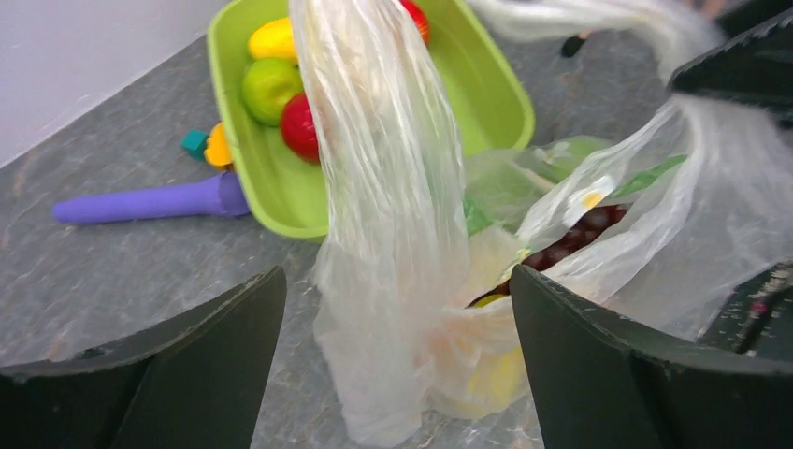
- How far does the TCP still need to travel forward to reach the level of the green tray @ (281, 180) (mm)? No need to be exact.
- About 246 millimetres along the axis.
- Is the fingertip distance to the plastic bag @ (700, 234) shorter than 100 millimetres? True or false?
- False
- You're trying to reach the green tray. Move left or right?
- It's left for the green tray.
